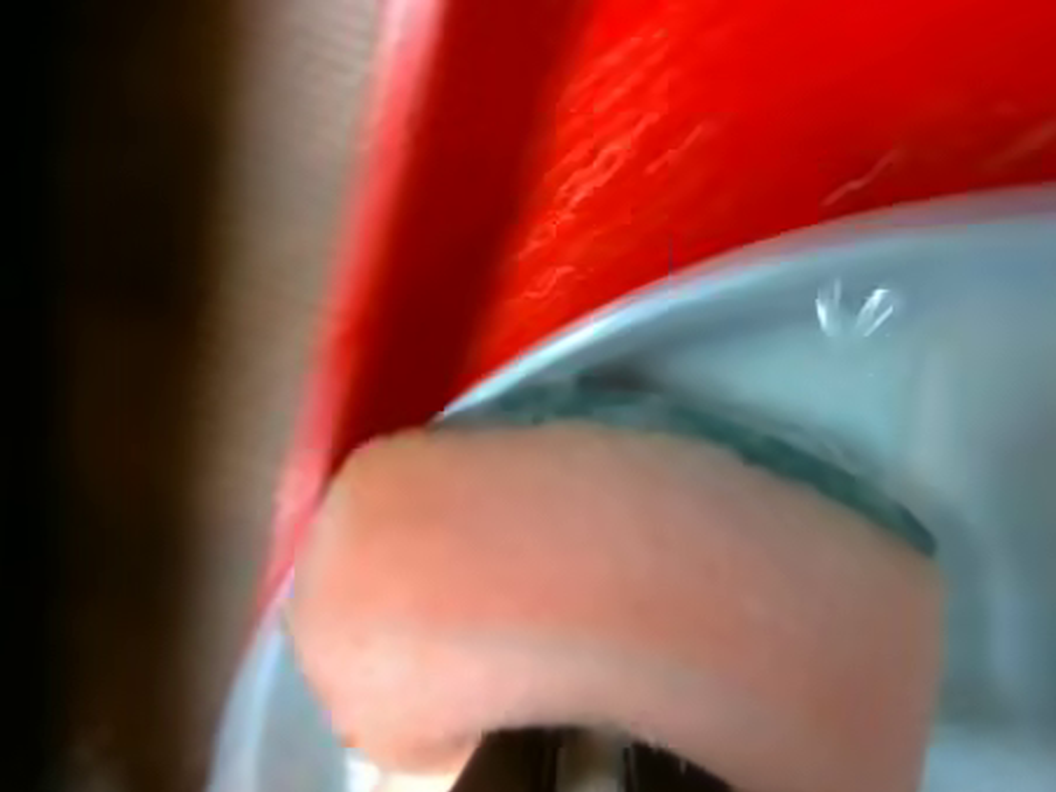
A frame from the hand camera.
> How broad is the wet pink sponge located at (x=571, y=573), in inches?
1.1 inches
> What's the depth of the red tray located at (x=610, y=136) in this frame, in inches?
3.2 inches
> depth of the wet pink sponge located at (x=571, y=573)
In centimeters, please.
7.4 centimeters
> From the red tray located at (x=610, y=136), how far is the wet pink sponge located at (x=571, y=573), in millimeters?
46 millimeters
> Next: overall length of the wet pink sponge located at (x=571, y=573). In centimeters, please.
7.0 centimeters
